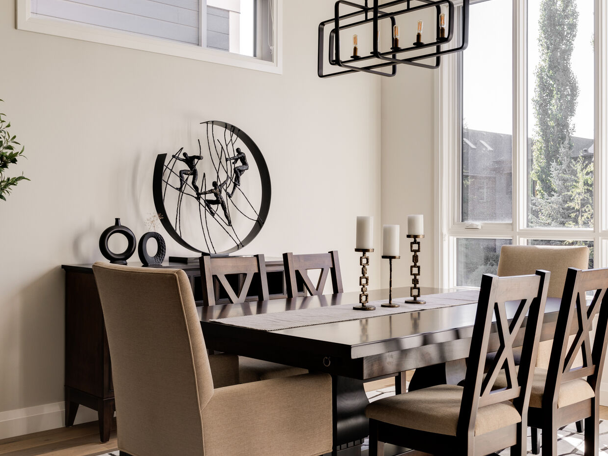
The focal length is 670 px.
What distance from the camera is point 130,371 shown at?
2.06 metres

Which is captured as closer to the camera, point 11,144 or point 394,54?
point 394,54

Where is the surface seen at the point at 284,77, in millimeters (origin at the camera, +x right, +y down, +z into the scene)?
(-133, -1039, 4637)

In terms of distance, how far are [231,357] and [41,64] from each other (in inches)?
76.7

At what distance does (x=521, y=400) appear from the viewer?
2269 millimetres

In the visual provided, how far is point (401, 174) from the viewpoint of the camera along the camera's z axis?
5.19 metres

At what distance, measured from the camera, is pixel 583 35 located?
4236 millimetres

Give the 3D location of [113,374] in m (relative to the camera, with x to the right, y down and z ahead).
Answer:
(-0.63, 0.48, 2.19)

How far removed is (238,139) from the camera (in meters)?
4.37

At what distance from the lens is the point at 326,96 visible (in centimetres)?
493

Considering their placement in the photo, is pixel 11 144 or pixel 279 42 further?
pixel 279 42

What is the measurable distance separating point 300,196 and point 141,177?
1265 millimetres

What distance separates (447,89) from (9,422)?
3.60 meters

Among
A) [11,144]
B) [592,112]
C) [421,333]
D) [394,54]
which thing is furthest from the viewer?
[592,112]

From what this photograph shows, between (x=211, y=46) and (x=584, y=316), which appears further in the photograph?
(x=211, y=46)

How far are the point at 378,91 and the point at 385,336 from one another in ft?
11.7

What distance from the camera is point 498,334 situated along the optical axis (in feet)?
7.10

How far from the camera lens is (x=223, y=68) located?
426 centimetres

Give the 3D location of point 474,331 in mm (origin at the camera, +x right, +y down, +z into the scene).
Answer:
(518, 316, 2041)

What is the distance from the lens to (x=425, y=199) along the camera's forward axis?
502 cm

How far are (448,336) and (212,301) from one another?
3.76 ft

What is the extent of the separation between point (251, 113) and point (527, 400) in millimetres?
2774

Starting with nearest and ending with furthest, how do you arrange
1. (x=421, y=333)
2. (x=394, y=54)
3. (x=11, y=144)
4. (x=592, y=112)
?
(x=421, y=333), (x=394, y=54), (x=11, y=144), (x=592, y=112)
